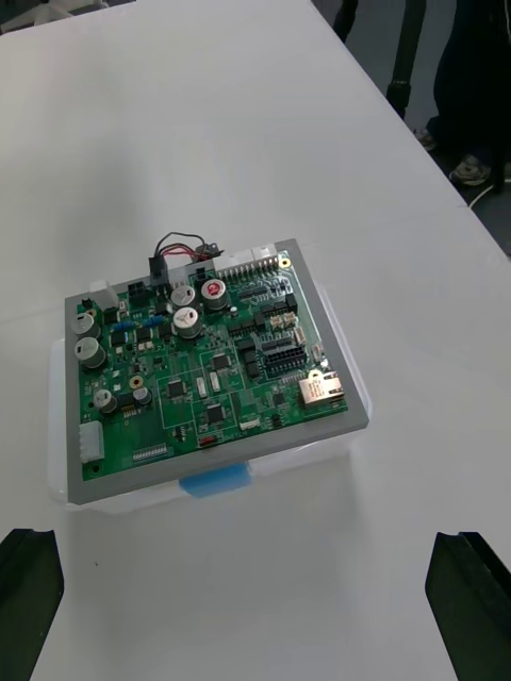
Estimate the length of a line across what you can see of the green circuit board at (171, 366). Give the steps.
Real span: about 17.0 cm
Endpoints: (80, 390), (315, 329)
Span in pixels = sqrt((315 - 80)^2 + (390 - 329)^2) = 243 px
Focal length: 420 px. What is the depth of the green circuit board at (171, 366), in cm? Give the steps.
Depth = focal length * real span / span in pixels = 420 * 17.0 / 243 = 29.4 cm
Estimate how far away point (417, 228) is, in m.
0.51
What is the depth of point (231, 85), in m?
0.74
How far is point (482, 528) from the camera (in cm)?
33.9
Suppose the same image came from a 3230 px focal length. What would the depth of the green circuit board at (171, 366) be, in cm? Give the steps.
Depth = focal length * real span / span in pixels = 3230 * 17.0 / 243 = 226.0 cm
